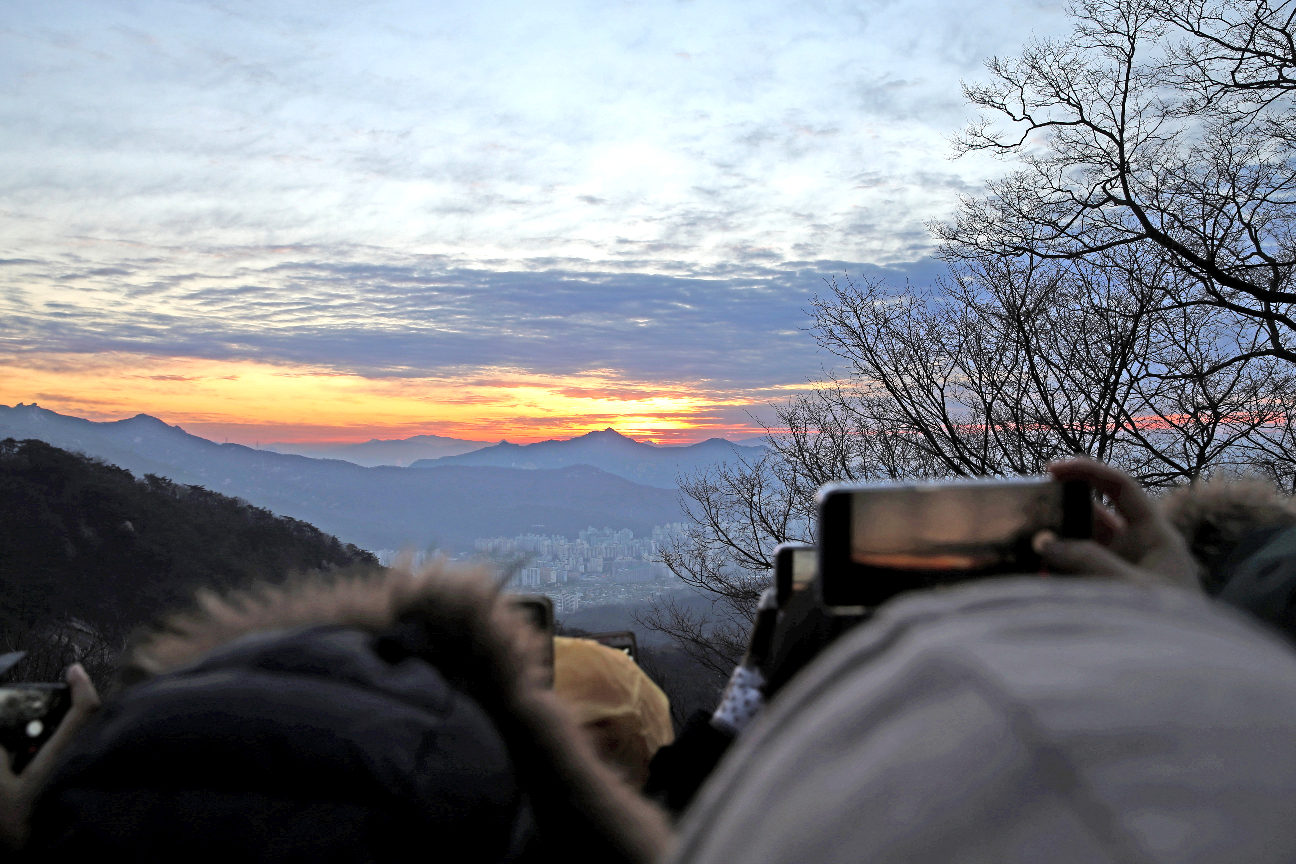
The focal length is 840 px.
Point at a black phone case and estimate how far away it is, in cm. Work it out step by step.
Location: (896, 582)
Endpoints: (821, 571), (1093, 520)
Size in the image = √((1093 - 821)² + (571 - 520)²) = 277 px
True size ≈ 14.4 cm
Depth = focal length × true size / size in the image = 840 × 14.4 / 277 = 43.7 cm
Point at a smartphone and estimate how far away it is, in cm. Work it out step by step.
Location: (938, 533)
Endpoints: (819, 553), (1091, 507)
Size in the image = √((1091 - 819)² + (553 - 507)²) = 276 px
True size ≈ 14.3 cm
Depth = focal length × true size / size in the image = 840 × 14.3 / 276 = 43.5 cm
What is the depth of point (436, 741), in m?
0.409
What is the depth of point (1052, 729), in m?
0.233
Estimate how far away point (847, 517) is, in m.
0.436
